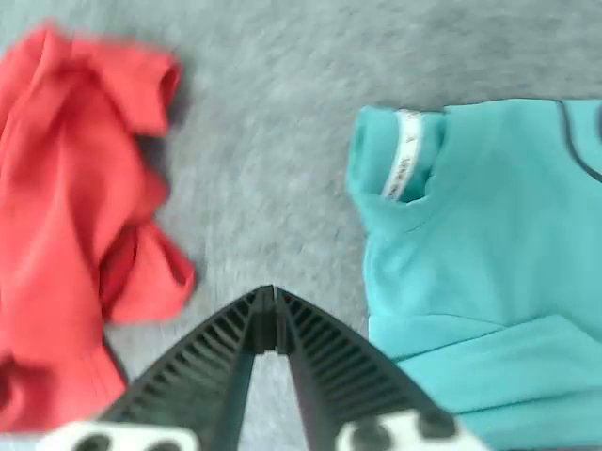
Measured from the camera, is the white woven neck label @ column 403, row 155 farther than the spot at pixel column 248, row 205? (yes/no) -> no
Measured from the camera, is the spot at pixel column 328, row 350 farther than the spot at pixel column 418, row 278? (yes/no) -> no
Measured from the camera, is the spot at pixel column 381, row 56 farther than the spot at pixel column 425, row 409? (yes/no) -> yes
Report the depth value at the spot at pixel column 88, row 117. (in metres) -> 0.238 m or so.
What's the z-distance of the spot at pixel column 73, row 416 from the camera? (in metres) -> I'd estimate 0.260 m.
